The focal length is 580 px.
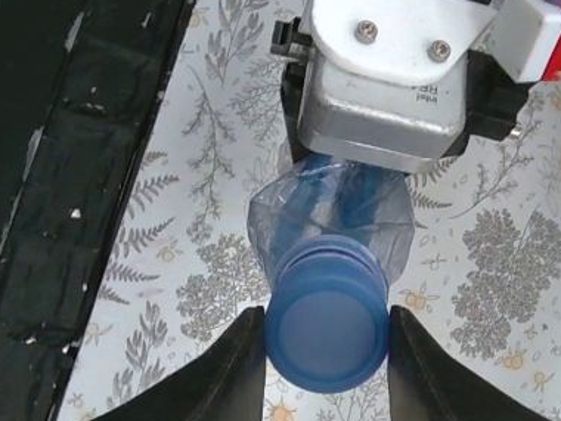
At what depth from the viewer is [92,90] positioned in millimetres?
433

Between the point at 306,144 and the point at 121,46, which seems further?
the point at 121,46

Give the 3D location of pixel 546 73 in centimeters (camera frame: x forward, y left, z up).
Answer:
(14.2, -6.7, 3.5)

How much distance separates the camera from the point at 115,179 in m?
0.43

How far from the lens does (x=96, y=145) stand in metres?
0.43

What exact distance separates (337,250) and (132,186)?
0.996 ft

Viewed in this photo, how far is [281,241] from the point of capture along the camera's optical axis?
0.631 ft

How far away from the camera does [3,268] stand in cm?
41.7

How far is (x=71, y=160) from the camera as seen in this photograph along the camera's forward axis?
1.404 feet

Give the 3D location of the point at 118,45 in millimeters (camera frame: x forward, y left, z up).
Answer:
(438, 116, 119)

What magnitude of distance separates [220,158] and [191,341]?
0.14m

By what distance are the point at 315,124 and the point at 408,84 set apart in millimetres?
27

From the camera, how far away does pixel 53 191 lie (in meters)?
0.42

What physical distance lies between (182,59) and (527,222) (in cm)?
29.7

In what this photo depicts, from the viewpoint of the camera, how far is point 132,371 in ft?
1.37

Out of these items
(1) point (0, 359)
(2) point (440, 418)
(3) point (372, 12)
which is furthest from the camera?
(1) point (0, 359)

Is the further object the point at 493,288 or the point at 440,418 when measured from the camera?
the point at 493,288

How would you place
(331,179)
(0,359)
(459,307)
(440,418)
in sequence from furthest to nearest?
(459,307) → (0,359) → (331,179) → (440,418)

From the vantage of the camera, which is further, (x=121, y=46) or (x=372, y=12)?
(x=121, y=46)

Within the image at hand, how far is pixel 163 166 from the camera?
43.1 cm

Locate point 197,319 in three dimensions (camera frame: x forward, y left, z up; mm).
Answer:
(424, 60, -80)

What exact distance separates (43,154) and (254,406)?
35.5cm
